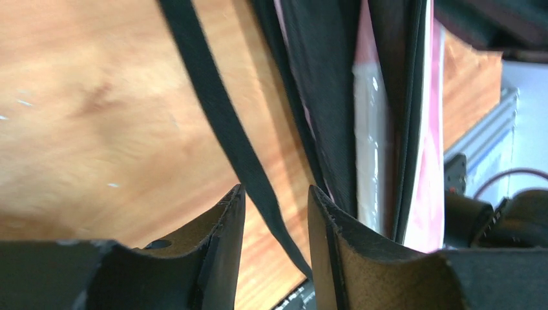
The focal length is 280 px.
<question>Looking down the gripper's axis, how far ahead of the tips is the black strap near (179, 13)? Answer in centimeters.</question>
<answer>approx. 7.2 centimeters</answer>
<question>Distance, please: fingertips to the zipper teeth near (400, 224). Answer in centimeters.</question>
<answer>approx. 11.6 centimeters</answer>
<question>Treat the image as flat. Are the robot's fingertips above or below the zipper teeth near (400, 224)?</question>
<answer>above</answer>
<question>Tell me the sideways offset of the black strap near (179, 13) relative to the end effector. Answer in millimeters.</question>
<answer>left by 52 millimeters</answer>
